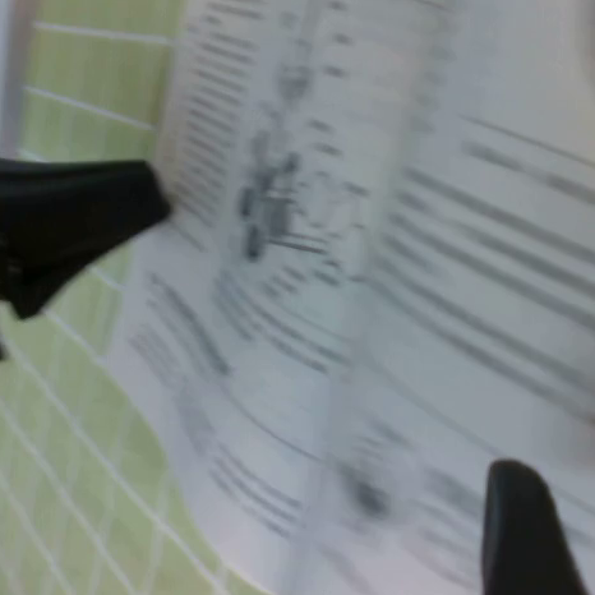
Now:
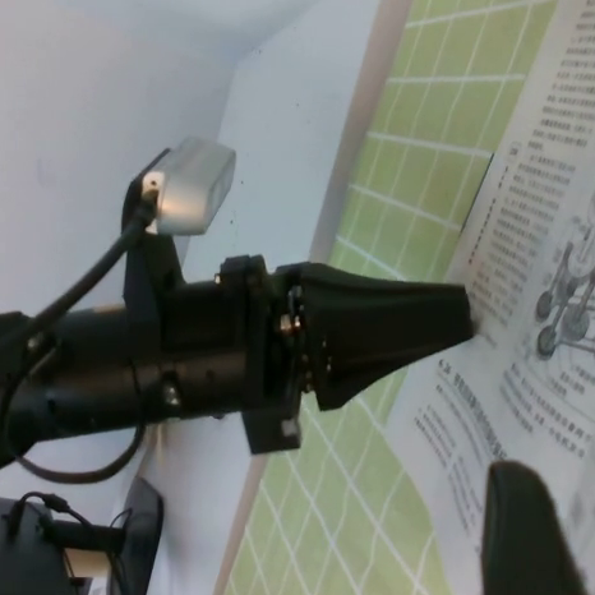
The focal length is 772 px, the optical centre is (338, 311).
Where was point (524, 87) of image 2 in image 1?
out of view
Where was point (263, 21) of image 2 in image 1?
out of view
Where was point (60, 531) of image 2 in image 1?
out of view
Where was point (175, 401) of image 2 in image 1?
moved
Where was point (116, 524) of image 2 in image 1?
out of view
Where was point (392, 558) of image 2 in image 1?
[131, 498]
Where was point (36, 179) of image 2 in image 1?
out of view
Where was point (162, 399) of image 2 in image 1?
moved
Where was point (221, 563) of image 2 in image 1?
out of view
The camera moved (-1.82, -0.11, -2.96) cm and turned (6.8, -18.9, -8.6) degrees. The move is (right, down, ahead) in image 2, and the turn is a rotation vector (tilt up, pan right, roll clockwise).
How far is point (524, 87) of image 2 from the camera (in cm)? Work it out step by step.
Same point in image 1: out of view, so can't triangulate
Estimated depth ~ 38.7 cm
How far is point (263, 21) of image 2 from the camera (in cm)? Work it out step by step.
Same point in image 1: out of view, so can't triangulate
Estimated depth ~ 97.8 cm
